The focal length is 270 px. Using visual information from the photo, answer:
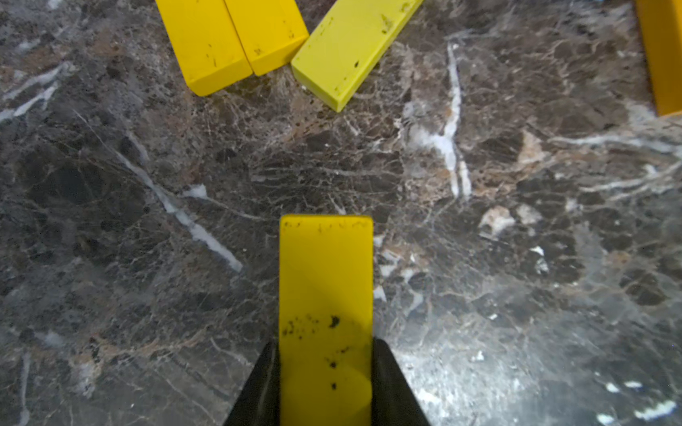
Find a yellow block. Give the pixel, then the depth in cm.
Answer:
(326, 278), 8.5 cm

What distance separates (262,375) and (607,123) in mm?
180

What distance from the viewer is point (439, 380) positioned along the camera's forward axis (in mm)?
132

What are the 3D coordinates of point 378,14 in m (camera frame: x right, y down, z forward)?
(0.017, -0.084, 0.120)

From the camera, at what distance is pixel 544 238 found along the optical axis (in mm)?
135

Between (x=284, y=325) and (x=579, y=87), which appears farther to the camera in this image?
(x=579, y=87)

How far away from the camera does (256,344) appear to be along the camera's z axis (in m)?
0.127

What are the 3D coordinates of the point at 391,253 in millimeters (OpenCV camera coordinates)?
(23, 18, 132)

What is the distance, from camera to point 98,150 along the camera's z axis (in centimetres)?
12.6

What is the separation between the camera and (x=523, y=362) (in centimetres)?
13.4

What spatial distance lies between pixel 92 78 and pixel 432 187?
0.179 metres

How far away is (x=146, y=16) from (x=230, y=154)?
0.082 m

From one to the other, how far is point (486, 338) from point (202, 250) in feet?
0.456

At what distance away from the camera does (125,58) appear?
0.127 meters

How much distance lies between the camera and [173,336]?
12.6 centimetres

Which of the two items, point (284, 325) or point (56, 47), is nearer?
point (284, 325)

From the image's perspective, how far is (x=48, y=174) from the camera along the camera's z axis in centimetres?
12.5

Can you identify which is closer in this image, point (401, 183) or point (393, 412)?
point (393, 412)
